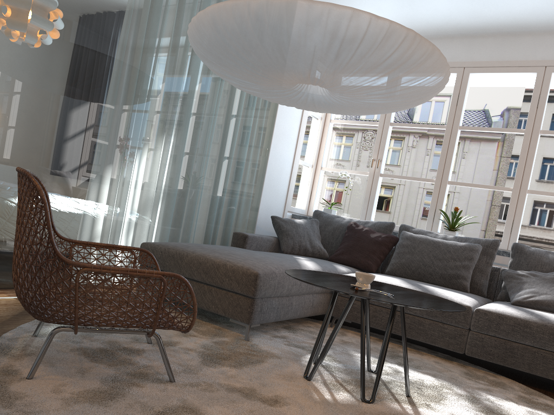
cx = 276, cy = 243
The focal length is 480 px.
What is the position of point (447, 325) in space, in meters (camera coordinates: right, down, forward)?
(1.09, 0.52, 3.05)

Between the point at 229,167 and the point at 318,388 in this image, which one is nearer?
the point at 318,388

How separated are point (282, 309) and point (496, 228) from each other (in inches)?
2299

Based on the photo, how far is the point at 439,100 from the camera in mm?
59093

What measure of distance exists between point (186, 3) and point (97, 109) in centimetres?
108

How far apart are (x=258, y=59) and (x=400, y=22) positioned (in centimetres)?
283

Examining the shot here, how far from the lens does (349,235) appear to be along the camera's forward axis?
423 cm

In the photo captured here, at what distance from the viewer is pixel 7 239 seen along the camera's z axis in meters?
2.61

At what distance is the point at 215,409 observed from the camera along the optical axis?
168cm

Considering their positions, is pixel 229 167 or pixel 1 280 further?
pixel 229 167

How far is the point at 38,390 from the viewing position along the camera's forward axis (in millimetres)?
1562

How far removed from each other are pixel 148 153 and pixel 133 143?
0.14 m

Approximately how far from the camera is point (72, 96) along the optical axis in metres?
2.77

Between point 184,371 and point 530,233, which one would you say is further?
point 530,233

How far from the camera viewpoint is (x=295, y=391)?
2.01m

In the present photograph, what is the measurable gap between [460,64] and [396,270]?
221cm

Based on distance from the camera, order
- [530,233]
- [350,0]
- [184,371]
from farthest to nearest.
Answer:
[530,233]
[350,0]
[184,371]

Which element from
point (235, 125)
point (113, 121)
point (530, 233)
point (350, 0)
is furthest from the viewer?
point (530, 233)

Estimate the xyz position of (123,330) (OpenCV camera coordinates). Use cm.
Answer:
(-57, 32, 176)

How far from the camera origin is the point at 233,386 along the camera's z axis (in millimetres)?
1924

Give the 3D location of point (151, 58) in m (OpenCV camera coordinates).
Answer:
(-0.84, -1.24, 3.19)

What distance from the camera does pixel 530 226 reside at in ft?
175

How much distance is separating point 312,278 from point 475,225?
192 feet
